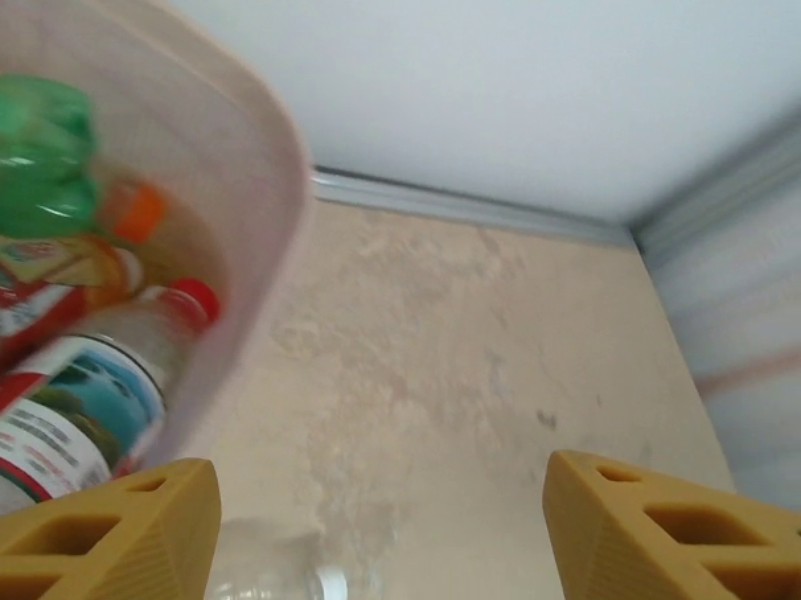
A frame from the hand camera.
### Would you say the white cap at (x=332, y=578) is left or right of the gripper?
left

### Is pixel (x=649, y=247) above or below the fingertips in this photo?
above

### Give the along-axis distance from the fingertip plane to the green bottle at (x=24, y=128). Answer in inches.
4.9in

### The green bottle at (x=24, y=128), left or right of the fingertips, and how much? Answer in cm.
13.1cm left

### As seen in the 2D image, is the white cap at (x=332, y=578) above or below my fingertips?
below

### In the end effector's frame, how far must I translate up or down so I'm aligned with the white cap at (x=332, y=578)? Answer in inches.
11.5in down

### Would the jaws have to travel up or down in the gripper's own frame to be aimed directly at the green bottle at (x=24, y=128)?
up

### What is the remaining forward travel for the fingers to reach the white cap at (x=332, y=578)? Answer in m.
0.180m

